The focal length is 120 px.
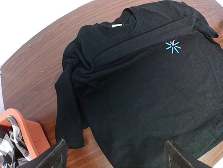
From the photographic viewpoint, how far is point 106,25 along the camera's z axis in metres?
0.313

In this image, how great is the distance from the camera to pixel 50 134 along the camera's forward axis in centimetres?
27.2

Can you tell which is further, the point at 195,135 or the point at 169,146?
the point at 195,135

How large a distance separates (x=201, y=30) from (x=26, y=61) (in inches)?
24.41

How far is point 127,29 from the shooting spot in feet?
1.015

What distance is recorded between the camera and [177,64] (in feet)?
0.914

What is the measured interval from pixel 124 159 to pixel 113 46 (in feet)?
0.933

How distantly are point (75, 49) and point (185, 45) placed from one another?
12.36 inches

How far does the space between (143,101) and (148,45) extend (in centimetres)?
13.3

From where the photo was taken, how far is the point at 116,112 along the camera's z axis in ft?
0.869

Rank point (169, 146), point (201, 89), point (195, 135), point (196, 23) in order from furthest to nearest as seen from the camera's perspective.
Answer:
1. point (196, 23)
2. point (201, 89)
3. point (195, 135)
4. point (169, 146)

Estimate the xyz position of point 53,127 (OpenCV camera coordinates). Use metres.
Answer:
(-0.164, 0.108, 0.276)

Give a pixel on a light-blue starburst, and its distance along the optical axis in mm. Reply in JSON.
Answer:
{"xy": [173, 46], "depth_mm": 292}

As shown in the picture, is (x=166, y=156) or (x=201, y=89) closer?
(x=166, y=156)

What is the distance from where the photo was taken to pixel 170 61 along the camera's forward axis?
0.927 ft

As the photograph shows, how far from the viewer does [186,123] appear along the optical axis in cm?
24.0

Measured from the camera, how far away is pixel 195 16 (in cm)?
27.9

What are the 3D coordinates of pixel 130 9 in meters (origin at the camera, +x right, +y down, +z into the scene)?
(0.053, -0.252, 0.318)
